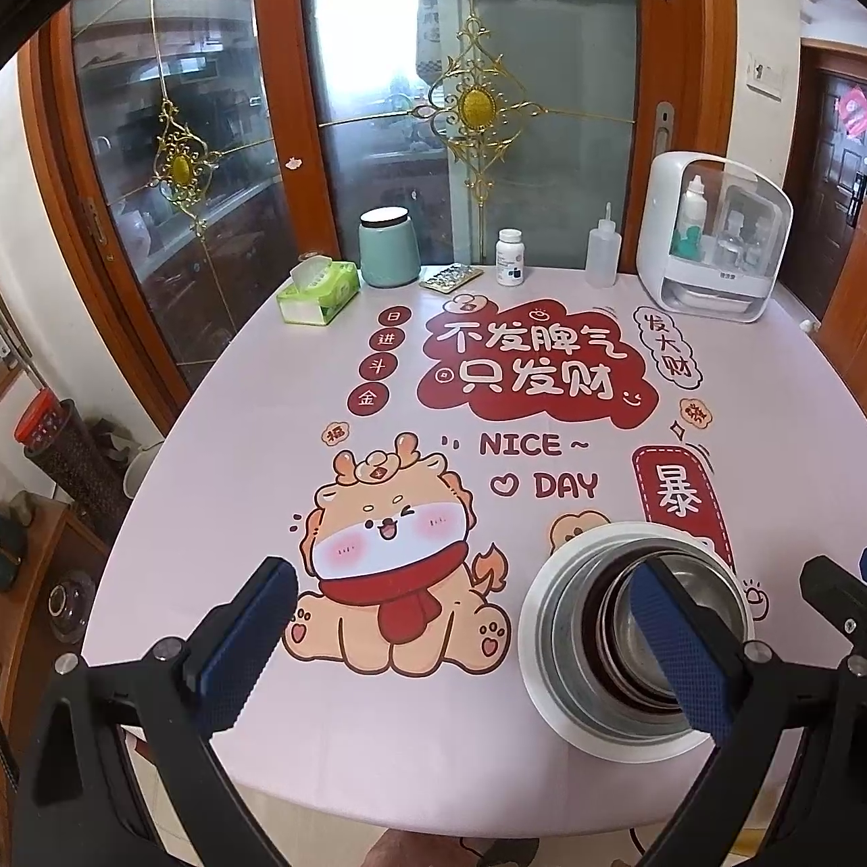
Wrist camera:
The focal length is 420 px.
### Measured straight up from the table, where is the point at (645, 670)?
8.3 centimeters

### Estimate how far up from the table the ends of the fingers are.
24.1 centimeters

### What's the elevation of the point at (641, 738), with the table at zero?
2.0 centimeters

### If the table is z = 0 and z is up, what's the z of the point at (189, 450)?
0.0 centimeters

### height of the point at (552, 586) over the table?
1.9 centimeters

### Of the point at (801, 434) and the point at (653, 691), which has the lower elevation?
the point at (801, 434)

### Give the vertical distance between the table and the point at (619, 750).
1.8 centimeters

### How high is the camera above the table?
36.3 centimeters

